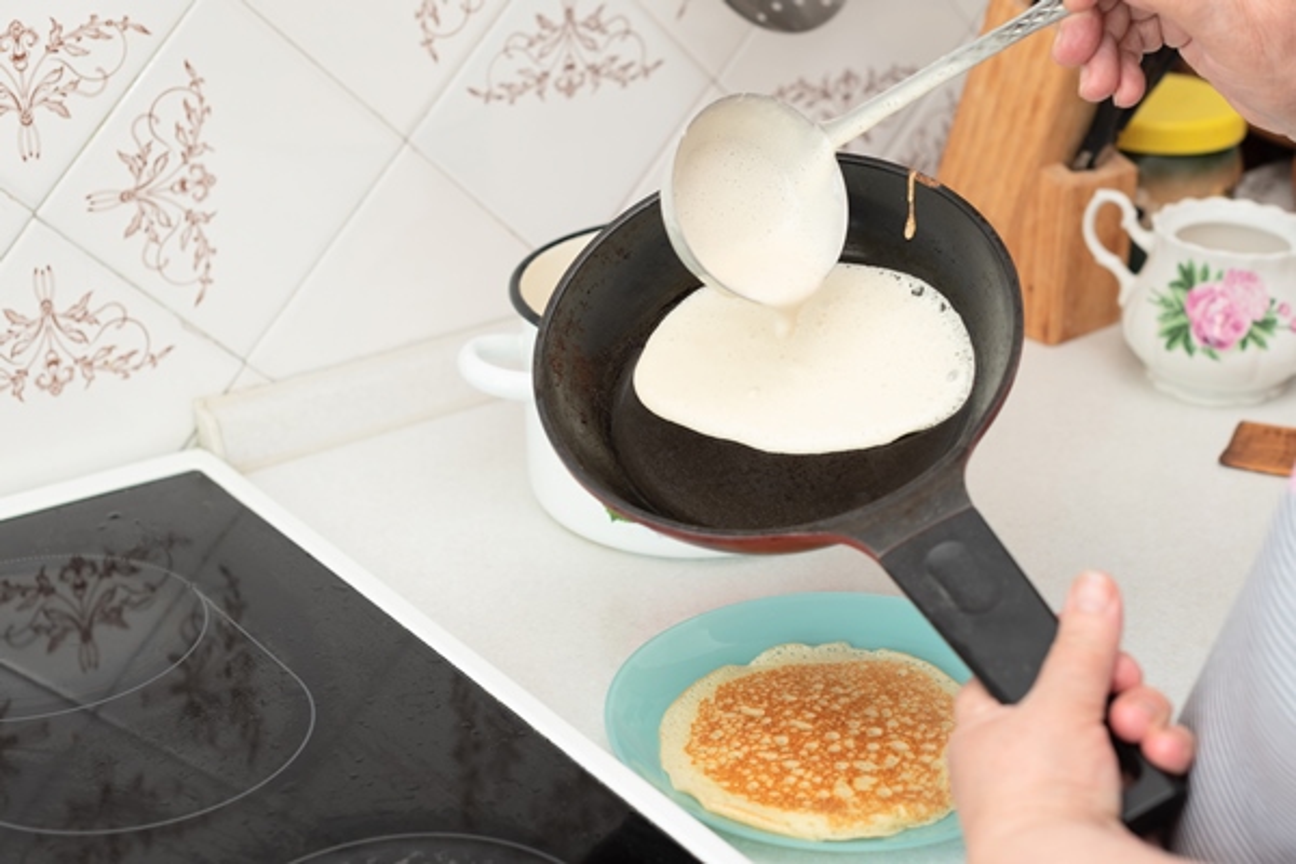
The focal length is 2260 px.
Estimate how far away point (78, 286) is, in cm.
145.8
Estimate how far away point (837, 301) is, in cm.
134.4
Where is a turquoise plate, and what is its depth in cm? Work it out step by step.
Pixel: (741, 644)
Opposite edges: (608, 705), (957, 657)
Span in the image = √((957 - 608)² + (705 - 657)²) = 352 px
Actual span ≈ 21.2 cm
Depth = focal length · actual span / span in the image = 2260 · 21.2 / 352 = 136.1 cm
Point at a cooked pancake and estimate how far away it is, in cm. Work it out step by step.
Pixel: (817, 741)
Opposite edges: (662, 741), (947, 739)
Span in the image = √((947 - 662)² + (741 - 739)²) = 285 px
Actual span ≈ 15.9 cm
Depth = focal length · actual span / span in the image = 2260 · 15.9 / 285 = 126.1 cm
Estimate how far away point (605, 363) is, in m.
1.336
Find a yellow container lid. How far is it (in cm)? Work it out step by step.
Pixel: (1182, 119)
Opposite edges: (1126, 126), (1240, 115)
Span in the image = √((1240 - 1126)² + (126 - 115)²) = 115 px
Actual span ≈ 9.1 cm
Depth = focal length · actual span / span in the image = 2260 · 9.1 / 115 = 178.8 cm
